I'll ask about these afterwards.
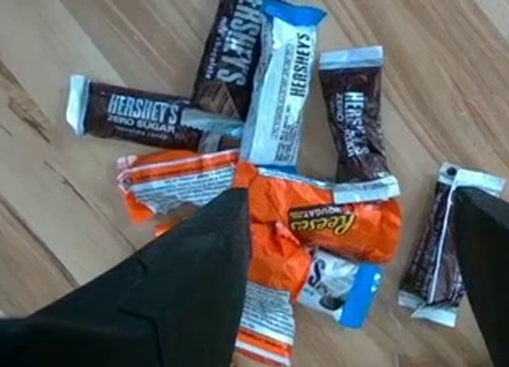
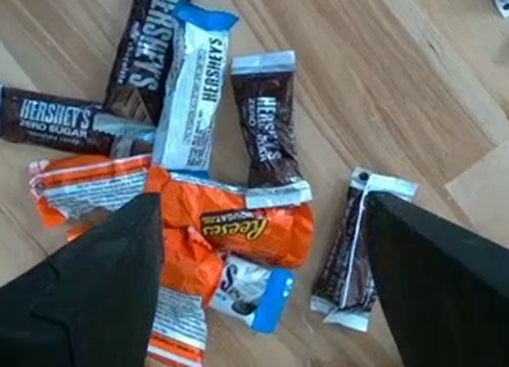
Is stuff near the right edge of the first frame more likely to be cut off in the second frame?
No.
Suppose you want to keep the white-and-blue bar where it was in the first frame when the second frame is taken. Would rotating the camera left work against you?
No.
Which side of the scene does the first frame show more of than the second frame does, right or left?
Left.
